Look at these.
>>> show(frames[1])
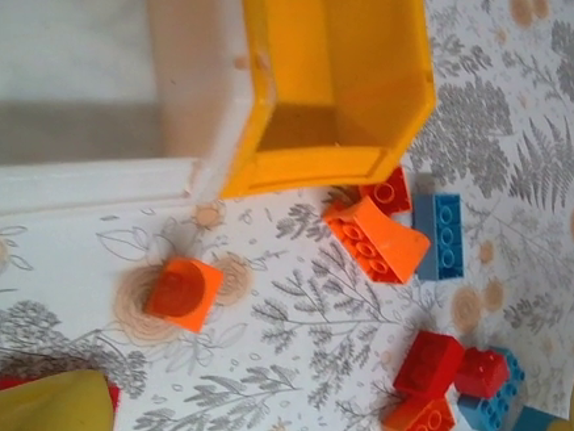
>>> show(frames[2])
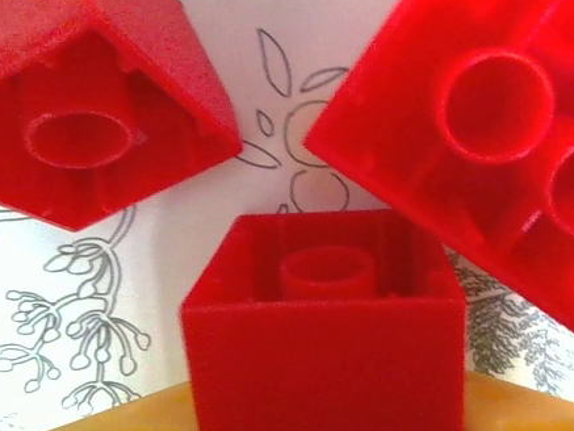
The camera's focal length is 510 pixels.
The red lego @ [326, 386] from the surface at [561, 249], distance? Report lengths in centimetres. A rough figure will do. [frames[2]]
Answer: About 3 cm apart.
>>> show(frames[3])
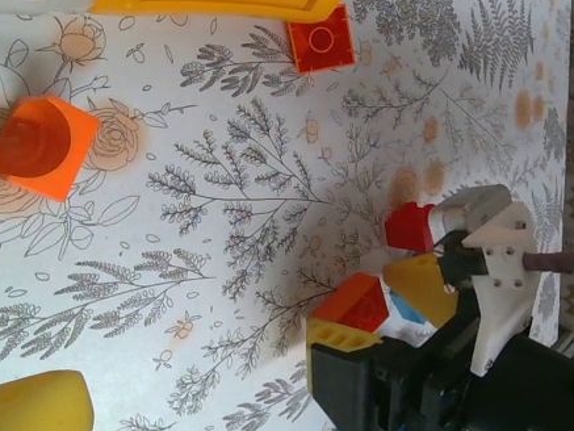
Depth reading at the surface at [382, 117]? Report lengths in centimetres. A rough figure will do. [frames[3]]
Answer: 34 cm, roughly.
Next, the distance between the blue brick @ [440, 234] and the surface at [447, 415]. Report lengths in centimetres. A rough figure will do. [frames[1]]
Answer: It's about 13 cm.
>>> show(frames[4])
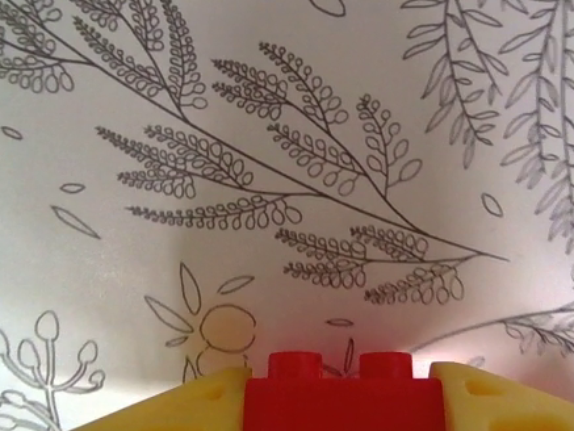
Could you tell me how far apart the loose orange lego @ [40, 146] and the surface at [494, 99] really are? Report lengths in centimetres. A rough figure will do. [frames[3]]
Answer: They're about 39 cm apart.
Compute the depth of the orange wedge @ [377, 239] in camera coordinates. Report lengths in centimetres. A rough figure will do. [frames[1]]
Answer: Approximately 32 cm.
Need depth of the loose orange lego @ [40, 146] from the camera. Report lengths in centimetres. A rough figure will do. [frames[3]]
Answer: Roughly 18 cm.
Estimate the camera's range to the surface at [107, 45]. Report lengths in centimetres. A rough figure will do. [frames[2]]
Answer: About 7 cm.
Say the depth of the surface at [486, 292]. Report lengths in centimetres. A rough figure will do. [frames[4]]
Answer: Close to 10 cm.
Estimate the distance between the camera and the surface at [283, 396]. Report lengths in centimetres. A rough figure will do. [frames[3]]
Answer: Around 31 cm.
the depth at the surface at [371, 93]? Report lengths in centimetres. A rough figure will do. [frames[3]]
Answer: Close to 33 cm.
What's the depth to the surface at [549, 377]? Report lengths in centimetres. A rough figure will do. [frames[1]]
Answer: Approximately 48 cm.
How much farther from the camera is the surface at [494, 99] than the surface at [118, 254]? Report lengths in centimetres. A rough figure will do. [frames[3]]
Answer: Around 22 cm, I think.
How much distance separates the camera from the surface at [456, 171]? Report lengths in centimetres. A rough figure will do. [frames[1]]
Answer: Close to 41 cm.
